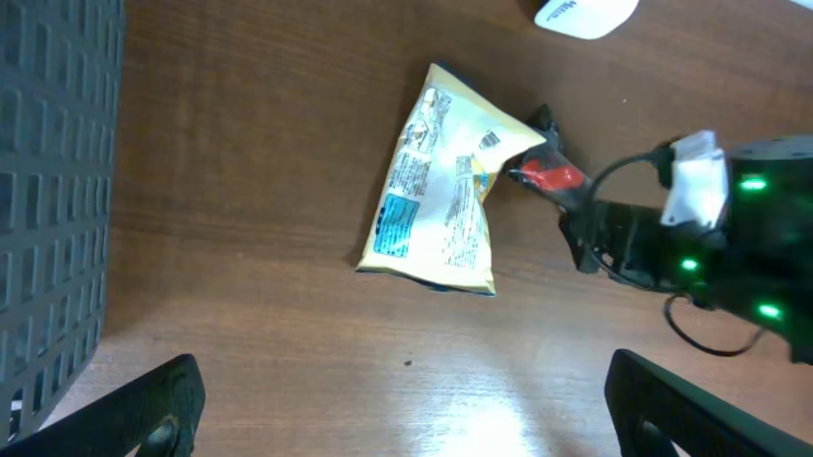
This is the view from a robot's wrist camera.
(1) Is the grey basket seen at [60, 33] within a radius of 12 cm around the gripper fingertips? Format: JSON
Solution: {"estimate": false}
